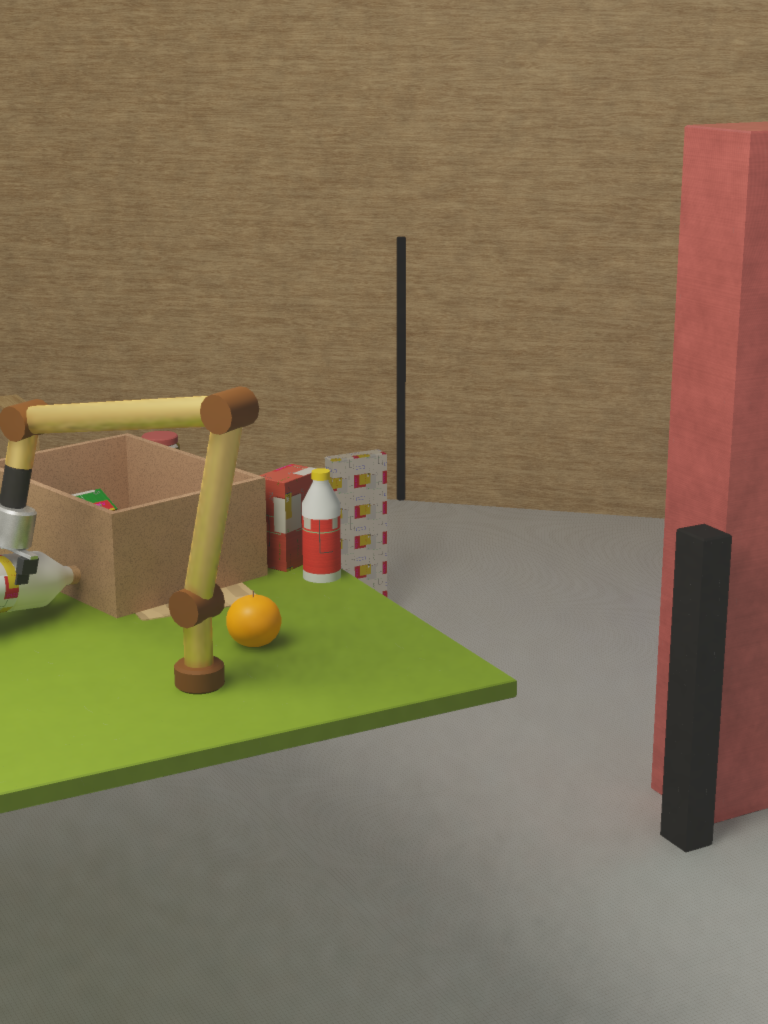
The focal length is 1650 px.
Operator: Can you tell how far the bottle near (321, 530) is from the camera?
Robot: Roughly 2.71 m.
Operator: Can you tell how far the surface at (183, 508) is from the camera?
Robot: Roughly 2.62 m.
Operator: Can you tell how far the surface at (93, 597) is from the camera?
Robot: Roughly 2.62 m.
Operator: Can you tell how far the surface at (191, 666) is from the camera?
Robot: Roughly 2.30 m.
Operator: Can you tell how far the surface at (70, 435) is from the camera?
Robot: Roughly 6.42 m.
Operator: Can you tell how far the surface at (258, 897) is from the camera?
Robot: Roughly 3.42 m.
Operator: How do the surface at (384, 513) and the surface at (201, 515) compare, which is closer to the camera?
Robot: The surface at (201, 515).
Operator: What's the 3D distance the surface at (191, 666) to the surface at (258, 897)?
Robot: Roughly 1.27 m.
